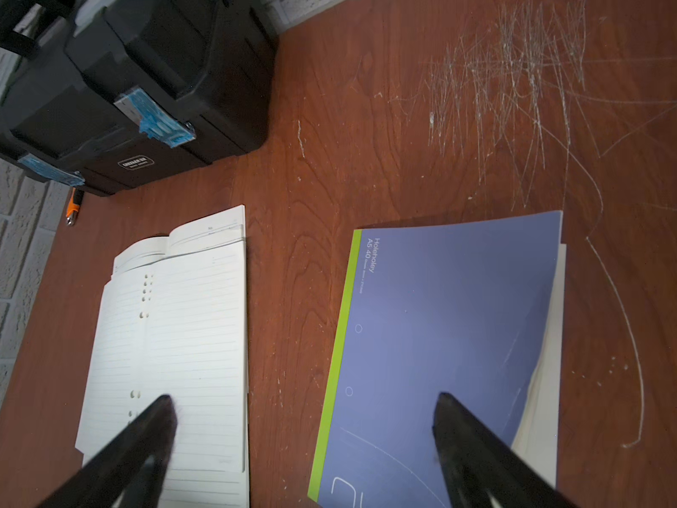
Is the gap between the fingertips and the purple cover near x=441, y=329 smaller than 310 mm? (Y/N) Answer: Y.
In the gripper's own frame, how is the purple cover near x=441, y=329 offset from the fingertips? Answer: Right by 100 mm, down by 59 mm, forward by 106 mm.
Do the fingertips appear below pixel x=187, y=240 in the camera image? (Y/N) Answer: Y.
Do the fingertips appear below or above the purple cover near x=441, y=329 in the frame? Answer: Below.
